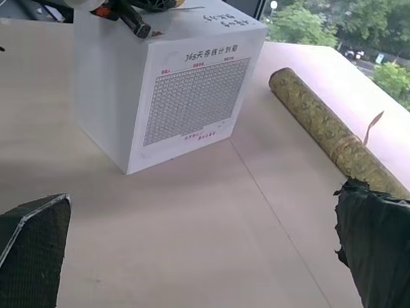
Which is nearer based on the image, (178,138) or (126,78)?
(126,78)

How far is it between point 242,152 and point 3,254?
16.81 inches

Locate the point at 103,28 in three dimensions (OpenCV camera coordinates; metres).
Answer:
(-0.092, -0.114, 0.362)

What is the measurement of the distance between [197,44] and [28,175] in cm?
20.0

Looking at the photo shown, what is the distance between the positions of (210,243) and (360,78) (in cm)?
55.4

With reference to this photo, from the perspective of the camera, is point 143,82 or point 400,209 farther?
point 143,82

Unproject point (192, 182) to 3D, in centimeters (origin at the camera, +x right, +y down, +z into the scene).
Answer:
(-1.4, 3.0, 41.8)

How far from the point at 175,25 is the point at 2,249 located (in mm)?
344

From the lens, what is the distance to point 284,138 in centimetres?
53.0

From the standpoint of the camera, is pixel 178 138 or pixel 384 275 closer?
pixel 384 275

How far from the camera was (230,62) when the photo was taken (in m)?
0.42

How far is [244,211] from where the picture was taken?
40.6 cm

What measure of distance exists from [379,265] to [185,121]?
345mm

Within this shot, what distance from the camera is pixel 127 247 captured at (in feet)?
1.09

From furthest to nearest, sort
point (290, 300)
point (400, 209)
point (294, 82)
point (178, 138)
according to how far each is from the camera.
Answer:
point (294, 82)
point (178, 138)
point (290, 300)
point (400, 209)

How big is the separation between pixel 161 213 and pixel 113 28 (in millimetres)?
173

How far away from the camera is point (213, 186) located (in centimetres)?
42.1

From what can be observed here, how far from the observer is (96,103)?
0.40m

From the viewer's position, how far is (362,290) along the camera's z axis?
0.299ft

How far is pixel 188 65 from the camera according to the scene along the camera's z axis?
0.38 metres

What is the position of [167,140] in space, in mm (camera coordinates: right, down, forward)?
(-40, -13, 414)

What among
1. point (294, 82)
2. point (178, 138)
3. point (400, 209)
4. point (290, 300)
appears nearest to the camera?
point (400, 209)

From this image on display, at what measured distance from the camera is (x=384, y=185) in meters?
0.45
